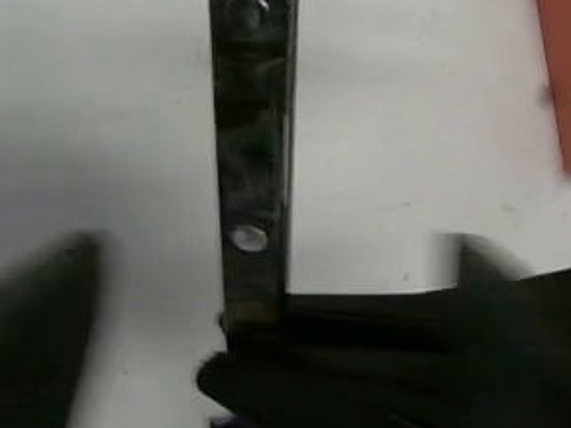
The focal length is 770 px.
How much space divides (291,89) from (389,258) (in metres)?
0.34

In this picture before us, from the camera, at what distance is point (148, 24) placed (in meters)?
0.28

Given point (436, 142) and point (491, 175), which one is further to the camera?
point (491, 175)

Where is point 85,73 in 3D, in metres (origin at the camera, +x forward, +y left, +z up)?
(0.276, 0.072, 0.051)

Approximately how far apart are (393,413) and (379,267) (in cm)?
29.3

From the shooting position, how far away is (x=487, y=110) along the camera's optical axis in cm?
45.8

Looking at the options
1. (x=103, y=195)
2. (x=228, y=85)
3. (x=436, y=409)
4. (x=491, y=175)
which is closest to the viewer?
(x=228, y=85)

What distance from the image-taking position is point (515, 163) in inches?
19.86

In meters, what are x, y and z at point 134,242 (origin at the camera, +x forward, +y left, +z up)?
(0.322, 0.062, -0.011)

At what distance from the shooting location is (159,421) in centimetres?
37.5

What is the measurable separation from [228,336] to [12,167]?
0.14 metres

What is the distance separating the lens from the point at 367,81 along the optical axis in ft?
1.24

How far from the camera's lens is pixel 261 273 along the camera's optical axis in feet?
0.49

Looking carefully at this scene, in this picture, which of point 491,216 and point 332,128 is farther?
point 491,216

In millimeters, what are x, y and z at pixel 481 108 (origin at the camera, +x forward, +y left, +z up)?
(452, -117, 62)

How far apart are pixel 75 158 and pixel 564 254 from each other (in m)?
0.44

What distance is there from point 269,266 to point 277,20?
0.173 feet

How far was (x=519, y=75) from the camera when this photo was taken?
0.47m

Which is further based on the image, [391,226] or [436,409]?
[391,226]

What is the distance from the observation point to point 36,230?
0.29m

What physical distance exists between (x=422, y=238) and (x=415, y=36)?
132mm

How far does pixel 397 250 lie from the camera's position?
452mm

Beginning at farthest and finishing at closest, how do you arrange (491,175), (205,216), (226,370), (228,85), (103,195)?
(491,175)
(205,216)
(103,195)
(226,370)
(228,85)
